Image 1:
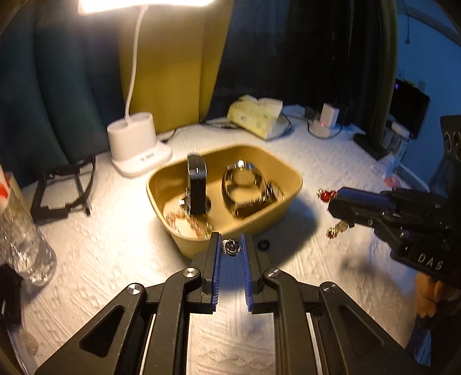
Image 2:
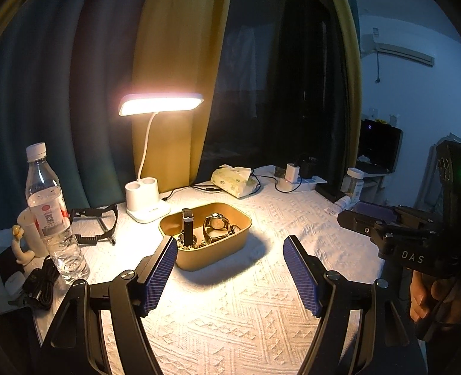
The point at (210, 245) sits 27.1 cm from the camera.
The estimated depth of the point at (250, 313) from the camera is 21.6 cm.
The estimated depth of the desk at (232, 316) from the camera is 20.9 cm.
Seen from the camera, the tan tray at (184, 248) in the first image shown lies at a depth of 15.5 cm.
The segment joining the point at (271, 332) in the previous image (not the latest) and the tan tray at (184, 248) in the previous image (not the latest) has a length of 11.2 cm.
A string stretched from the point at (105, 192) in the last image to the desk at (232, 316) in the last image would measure 43.4 cm.
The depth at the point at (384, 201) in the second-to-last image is 11.7 cm.
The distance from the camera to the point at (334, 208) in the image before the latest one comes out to 13.2 cm.
